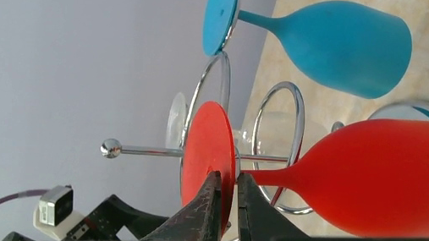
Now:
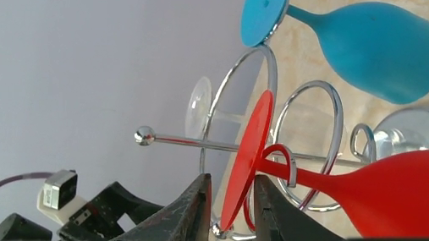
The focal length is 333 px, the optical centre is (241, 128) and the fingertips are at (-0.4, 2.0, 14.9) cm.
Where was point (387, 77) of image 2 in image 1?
[353, 73]
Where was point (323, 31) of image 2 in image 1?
[284, 34]
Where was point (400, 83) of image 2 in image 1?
[367, 78]
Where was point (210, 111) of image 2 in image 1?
[186, 123]
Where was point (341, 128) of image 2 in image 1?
[303, 125]
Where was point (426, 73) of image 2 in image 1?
[390, 65]
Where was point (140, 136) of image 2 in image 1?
[105, 149]
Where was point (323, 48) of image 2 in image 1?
[287, 51]
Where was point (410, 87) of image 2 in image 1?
[378, 81]
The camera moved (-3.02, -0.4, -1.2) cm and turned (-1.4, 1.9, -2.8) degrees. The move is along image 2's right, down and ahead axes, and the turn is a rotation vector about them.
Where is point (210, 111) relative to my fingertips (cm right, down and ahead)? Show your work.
Match in image 1: (186, 123)
Lens distortion: small
Corrected for the turn = (186, 123) rotated by (1.4, -1.9, 2.8) degrees = (175, 112)
Disparity in x = 175 - 210 = -35 px
Pixels from centre = 175 - 241 = -66 px
Depth = (focal length × move right - pixels from centre × move ahead) / disparity = (333 × (-3.02) - (-66) × (-1.2)) / (-35) = (-1005.66 - 79.2) / (-35) = -1084.86 / (-35) = 31.0 cm
Right of the camera ≈ -3.0 cm
Down from the camera ≈ -1.7 cm
From the fingertips = (right, down, depth) - fingertips = (-3.0, -1.7, 31.0) - (-0.4, 2.0, 14.9) = (-2.6, -3.7, 16.1) cm
Between the fingers? no
